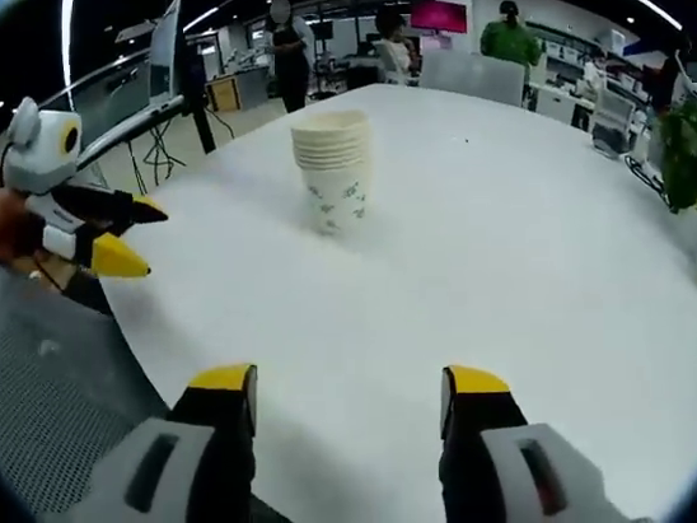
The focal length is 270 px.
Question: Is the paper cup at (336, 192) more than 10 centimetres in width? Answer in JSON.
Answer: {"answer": false}

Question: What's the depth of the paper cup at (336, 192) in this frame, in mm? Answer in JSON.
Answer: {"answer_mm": 252}

